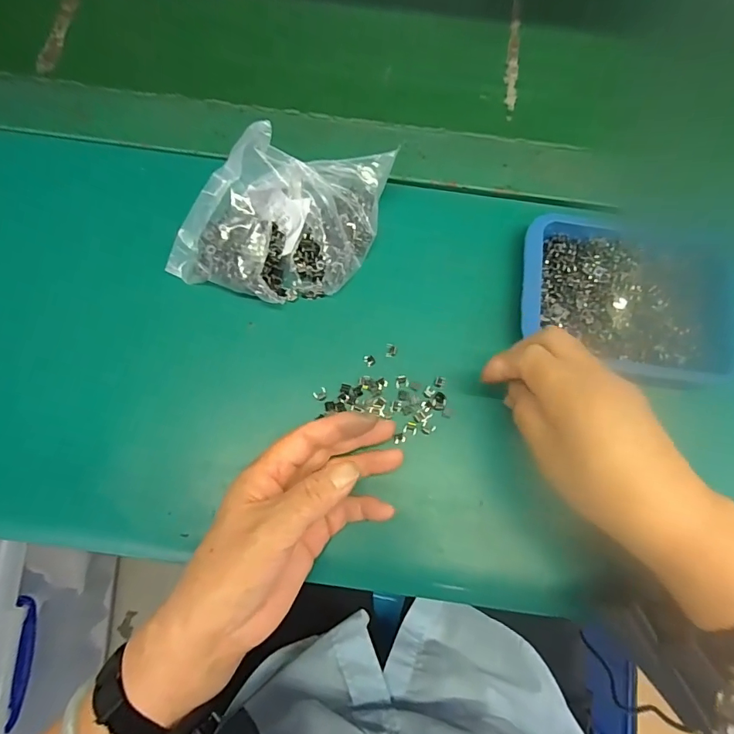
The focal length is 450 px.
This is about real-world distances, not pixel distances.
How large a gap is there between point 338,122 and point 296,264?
0.152 m

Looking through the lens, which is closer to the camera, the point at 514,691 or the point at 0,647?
the point at 514,691

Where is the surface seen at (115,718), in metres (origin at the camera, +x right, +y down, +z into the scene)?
(-0.125, 0.174, 0.225)

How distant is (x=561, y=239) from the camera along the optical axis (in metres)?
0.346

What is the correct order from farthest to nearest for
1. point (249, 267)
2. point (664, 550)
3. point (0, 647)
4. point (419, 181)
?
1. point (0, 647)
2. point (419, 181)
3. point (249, 267)
4. point (664, 550)

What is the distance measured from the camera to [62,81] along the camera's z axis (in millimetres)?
394

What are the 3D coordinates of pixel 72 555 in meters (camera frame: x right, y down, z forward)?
(-0.544, 0.348, 0.836)

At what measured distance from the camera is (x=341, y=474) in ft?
0.818

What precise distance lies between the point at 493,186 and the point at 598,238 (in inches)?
3.59

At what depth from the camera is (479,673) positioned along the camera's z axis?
1.271 feet

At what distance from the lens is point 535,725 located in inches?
15.12

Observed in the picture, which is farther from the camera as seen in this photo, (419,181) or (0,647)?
(0,647)

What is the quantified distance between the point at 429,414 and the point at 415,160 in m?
0.209

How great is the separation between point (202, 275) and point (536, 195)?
271 millimetres

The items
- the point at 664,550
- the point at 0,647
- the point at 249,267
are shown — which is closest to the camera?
the point at 664,550

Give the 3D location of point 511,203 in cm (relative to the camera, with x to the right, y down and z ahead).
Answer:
(11.5, -13.1, 36.3)

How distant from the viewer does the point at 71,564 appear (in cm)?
82.7

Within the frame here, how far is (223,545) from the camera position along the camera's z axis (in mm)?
225

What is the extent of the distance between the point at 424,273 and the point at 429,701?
1.105 feet

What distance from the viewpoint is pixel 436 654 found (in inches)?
15.58

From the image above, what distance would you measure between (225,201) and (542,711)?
0.490m

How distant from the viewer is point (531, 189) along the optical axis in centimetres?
37.0

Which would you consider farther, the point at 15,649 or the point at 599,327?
the point at 15,649
